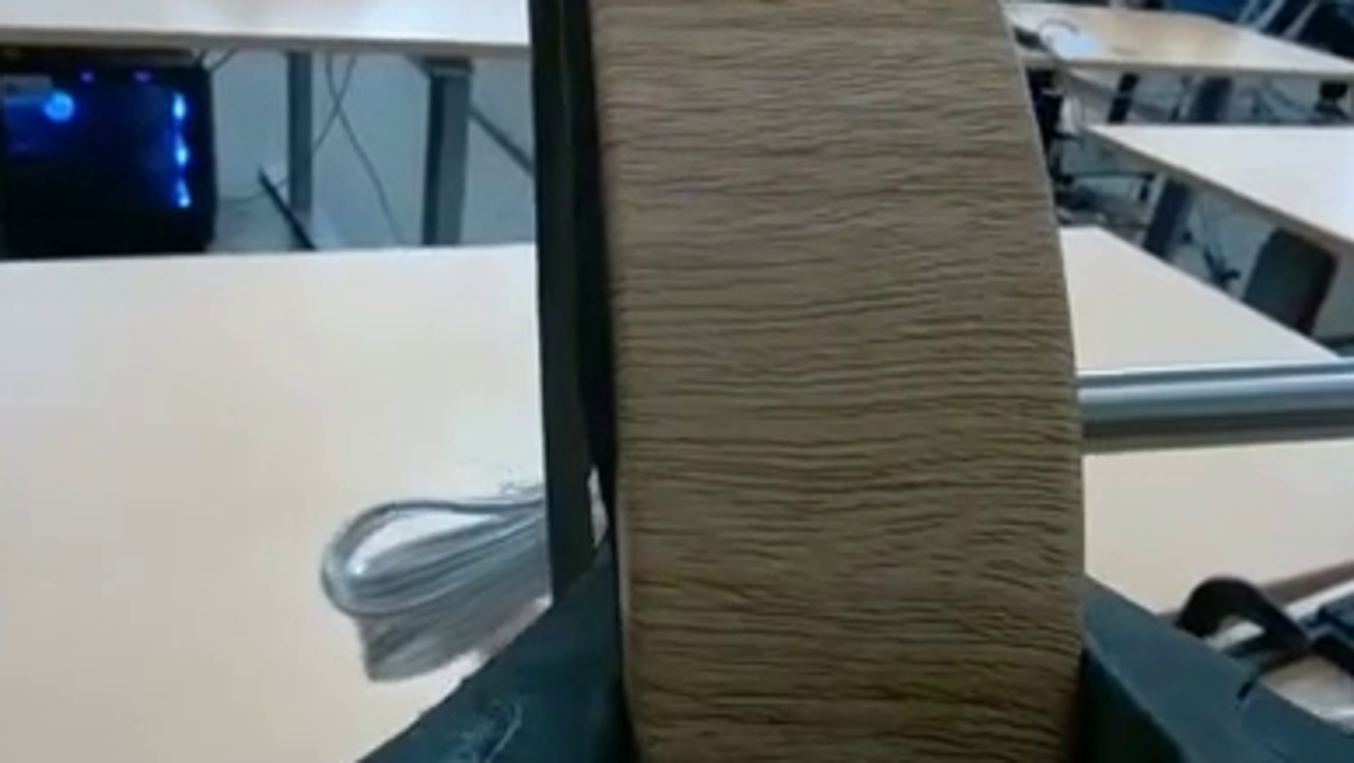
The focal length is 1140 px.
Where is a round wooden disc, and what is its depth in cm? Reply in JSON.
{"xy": [844, 463], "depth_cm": 8.0}
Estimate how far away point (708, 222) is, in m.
0.082
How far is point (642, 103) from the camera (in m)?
0.083
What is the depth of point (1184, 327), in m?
1.434
